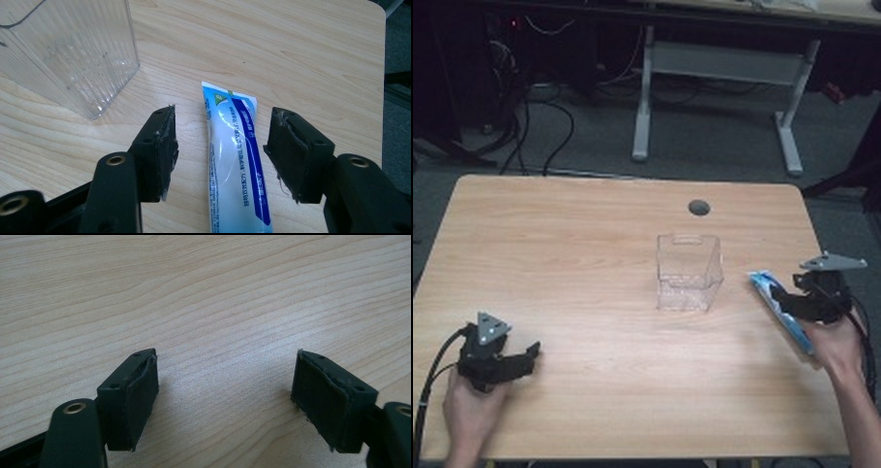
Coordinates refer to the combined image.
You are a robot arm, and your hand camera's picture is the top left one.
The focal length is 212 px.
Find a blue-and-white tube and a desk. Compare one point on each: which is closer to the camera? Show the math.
Blue-and-white tube: at (237, 160), depth ≈ 15.4 cm
Desk: at (301, 53), depth ≈ 25.4 cm
Depths: 15.4 < 25.4
Answer: blue-and-white tube
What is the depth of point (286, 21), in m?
0.28
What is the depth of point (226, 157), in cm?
15.7
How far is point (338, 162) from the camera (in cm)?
6.8
